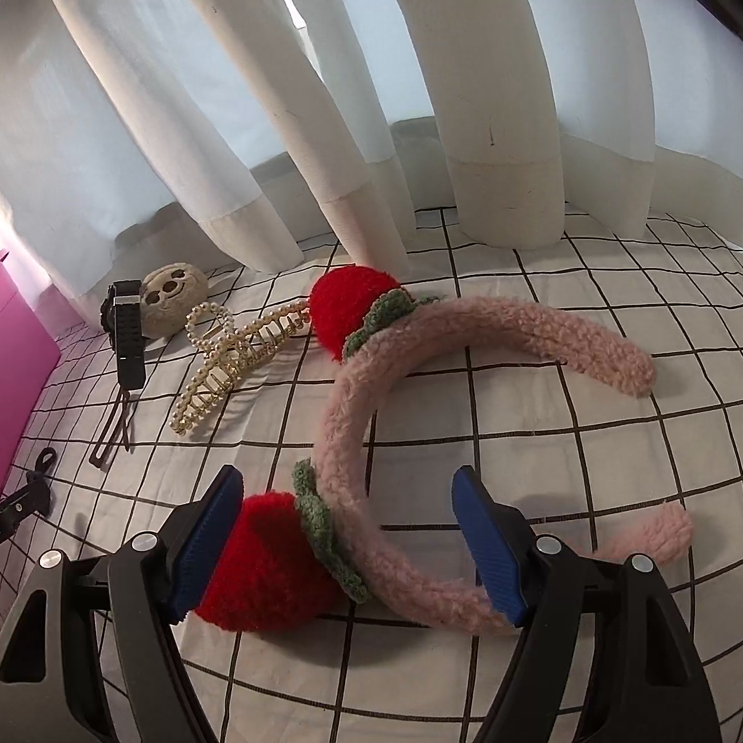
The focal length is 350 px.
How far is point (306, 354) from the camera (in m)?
0.209
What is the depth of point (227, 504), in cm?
10.0
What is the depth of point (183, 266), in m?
0.279
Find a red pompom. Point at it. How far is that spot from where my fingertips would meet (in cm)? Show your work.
Where the fingertips would meet: pixel (351, 488), depth ≈ 12.9 cm
Red pompom: pixel (344, 295), depth ≈ 17.5 cm
Forward = object depth - fingertip depth = 17.5 - 12.9 = 4.6 cm
Right of the fingertips ≈ -0.3 cm
Down from the fingertips ≈ -8.5 cm
Distance = sqrt(forward^2 + right^2 + down^2) = sqrt(4.6^2 + (-0.3)^2 + (-8.5)^2) = 9.7 cm
